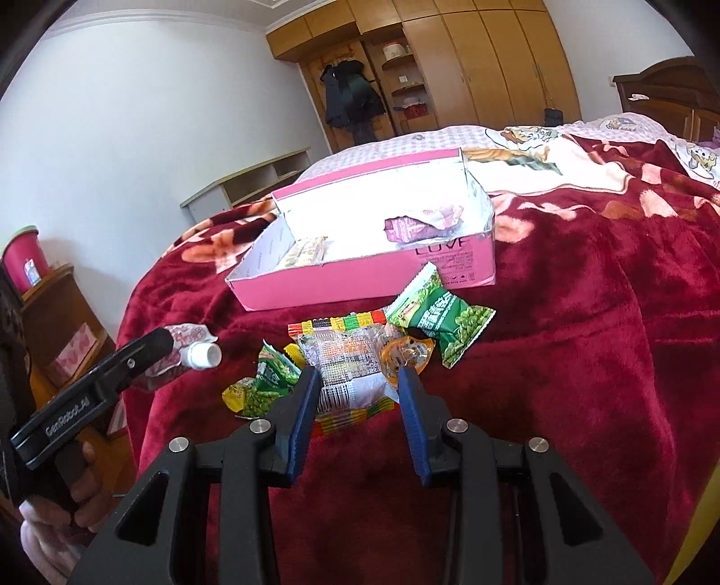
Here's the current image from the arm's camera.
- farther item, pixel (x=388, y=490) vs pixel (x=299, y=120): pixel (x=299, y=120)
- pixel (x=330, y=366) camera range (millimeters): 121
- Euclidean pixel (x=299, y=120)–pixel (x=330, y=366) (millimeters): 3344
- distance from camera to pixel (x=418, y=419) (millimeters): 81
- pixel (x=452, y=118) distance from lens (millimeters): 2205
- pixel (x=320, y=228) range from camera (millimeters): 400
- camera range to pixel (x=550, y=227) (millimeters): 222
